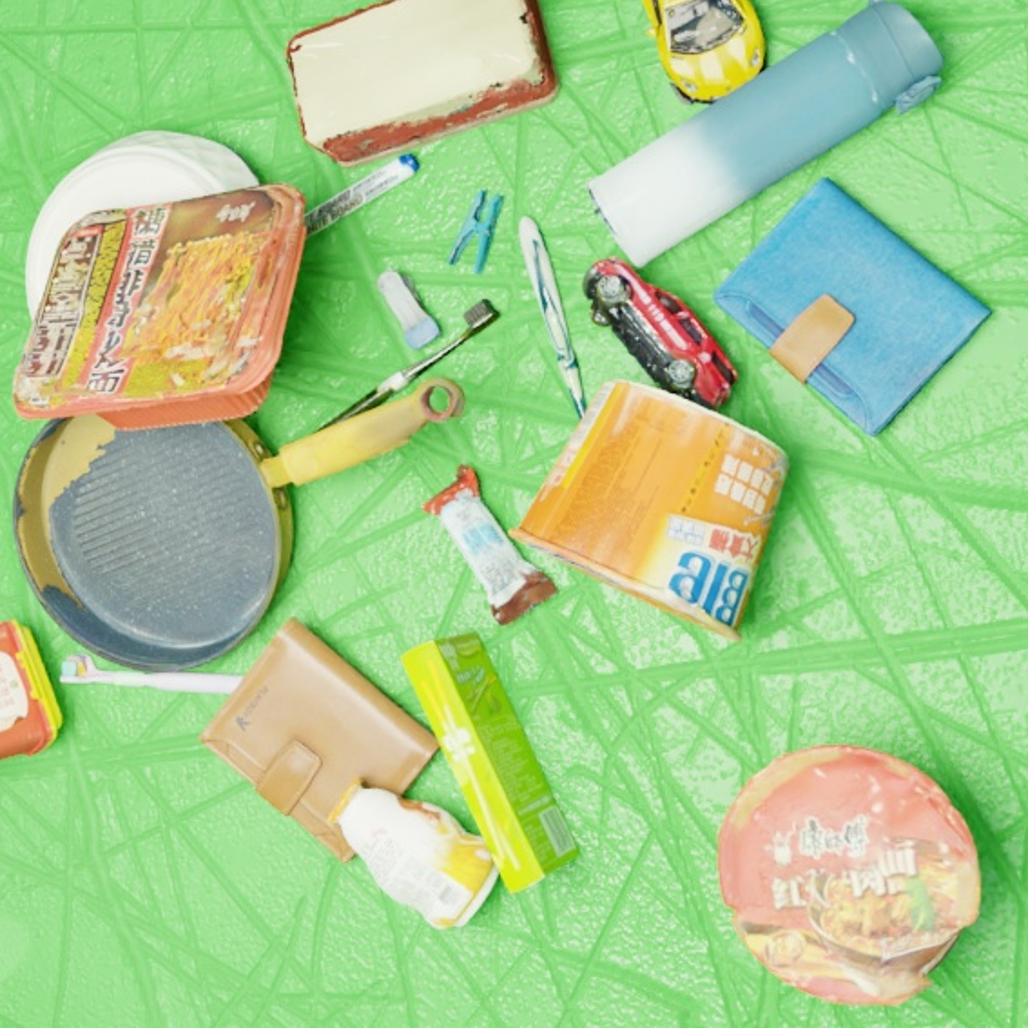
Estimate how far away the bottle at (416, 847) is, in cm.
104.9
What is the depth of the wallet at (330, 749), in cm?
109.7
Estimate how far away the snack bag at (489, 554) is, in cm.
107.9
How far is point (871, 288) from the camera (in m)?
0.99
